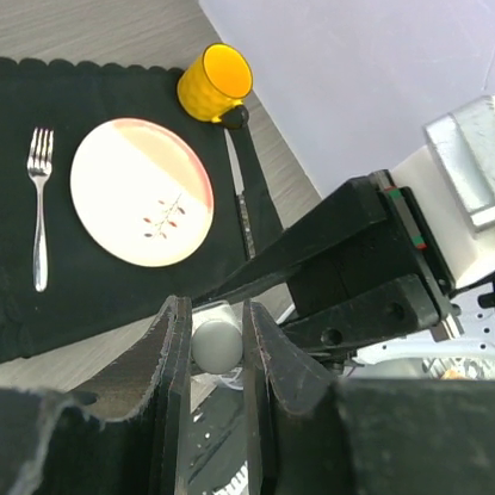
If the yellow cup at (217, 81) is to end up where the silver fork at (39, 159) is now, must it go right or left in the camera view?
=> Left.
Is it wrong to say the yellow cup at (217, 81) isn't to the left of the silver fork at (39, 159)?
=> No.
